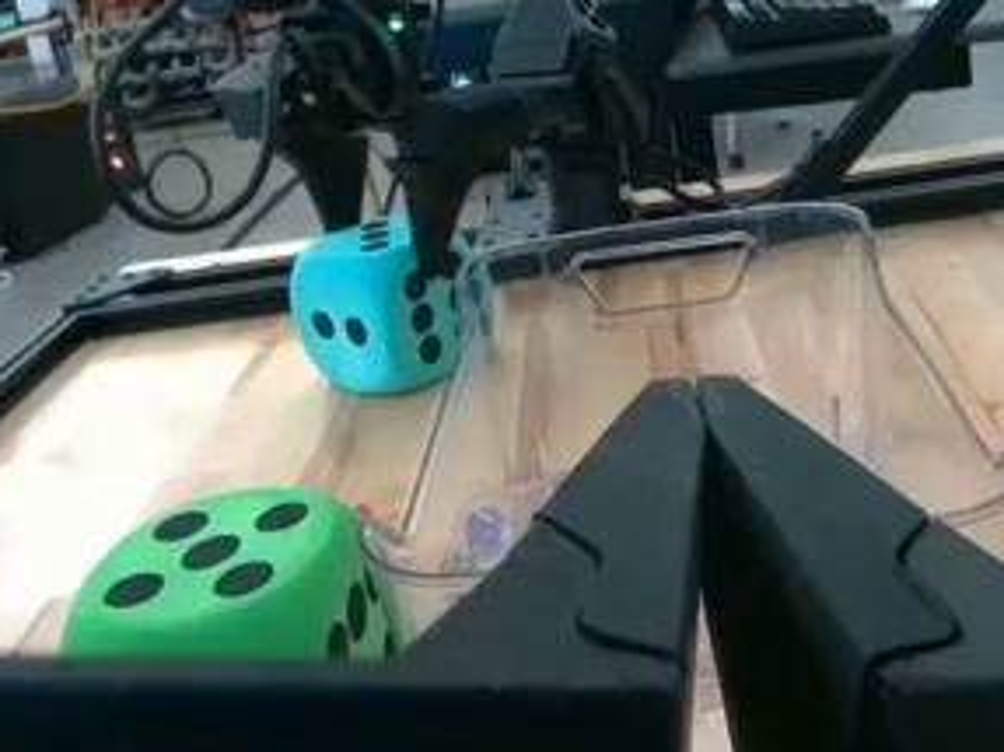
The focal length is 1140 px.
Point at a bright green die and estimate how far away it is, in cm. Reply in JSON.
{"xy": [239, 578], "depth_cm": 31.8}
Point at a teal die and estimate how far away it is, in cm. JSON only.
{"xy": [369, 302], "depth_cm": 60.5}
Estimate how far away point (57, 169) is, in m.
4.447
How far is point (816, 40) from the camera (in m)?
0.999
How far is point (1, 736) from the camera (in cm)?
3.5
